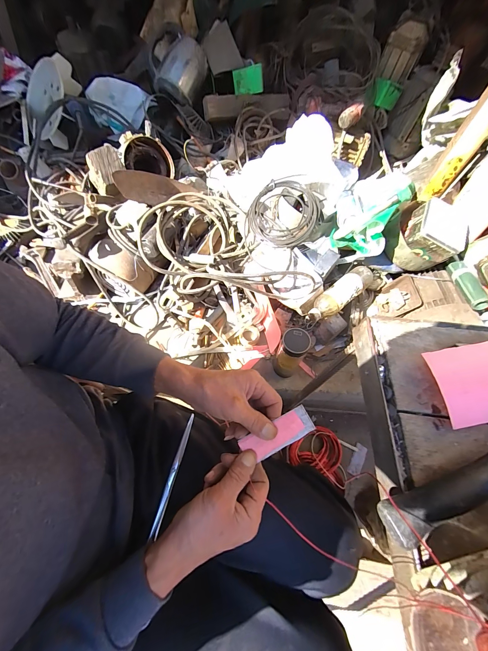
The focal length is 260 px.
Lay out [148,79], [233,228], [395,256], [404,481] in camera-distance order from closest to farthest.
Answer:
[404,481] → [395,256] → [233,228] → [148,79]

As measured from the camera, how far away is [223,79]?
102.6 cm

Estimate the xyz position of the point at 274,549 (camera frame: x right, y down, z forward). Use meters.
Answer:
(0.042, 0.311, 0.358)

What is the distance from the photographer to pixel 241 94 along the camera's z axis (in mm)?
1056

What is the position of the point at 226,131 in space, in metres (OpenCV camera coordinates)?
(-0.077, -0.831, 1.108)

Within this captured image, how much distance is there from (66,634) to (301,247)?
78.5 cm

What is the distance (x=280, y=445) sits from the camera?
31.8 cm

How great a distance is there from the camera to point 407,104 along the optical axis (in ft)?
3.835

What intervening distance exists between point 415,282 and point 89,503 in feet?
2.804

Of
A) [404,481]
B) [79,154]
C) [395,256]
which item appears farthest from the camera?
[79,154]

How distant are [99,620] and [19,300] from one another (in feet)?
1.046

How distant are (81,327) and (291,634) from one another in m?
0.457

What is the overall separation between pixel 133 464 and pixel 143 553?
11.7cm

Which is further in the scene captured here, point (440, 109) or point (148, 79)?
point (148, 79)

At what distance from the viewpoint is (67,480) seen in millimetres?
256

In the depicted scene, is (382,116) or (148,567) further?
(382,116)

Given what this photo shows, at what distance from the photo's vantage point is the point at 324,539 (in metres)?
0.348

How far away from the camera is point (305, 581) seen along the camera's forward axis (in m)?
0.342

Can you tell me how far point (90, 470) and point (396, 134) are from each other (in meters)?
1.713

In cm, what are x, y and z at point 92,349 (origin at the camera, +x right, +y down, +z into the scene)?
(-19.9, 3.1, 33.8)

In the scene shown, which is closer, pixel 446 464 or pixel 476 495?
pixel 476 495

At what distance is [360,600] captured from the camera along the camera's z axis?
0.618m

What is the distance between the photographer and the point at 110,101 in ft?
3.636
